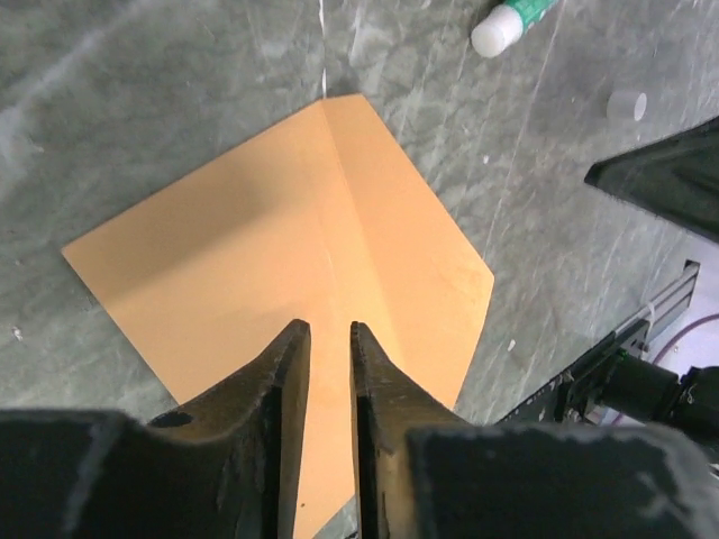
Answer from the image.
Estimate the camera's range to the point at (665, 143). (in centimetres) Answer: 25 centimetres.
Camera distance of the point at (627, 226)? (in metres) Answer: 0.47 metres.
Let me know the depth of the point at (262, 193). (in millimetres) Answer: 192 millimetres.
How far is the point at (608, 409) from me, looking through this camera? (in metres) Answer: 0.54 metres.
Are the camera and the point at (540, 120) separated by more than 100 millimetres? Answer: Yes.
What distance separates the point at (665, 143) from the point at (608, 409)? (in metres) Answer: 0.38 metres.
